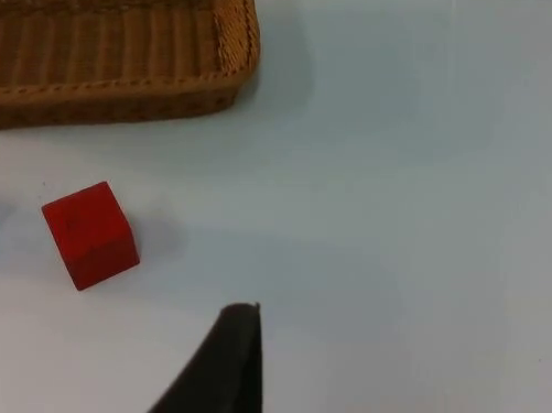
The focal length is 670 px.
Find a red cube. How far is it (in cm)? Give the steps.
Location: (87, 223)
Edge pixels: (75, 193), (110, 275)
Size in pixels = √((110 − 75)² + (275 − 193)²) = 89 px
Real size ≈ 6.5 cm
Distance = focal length × real size / size in pixels = 670 × 6.5 / 89 = 48.9 cm
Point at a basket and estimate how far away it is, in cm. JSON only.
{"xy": [129, 32], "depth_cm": 65.3}
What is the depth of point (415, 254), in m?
0.520
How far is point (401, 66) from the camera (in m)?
0.653
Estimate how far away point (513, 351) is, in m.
0.474
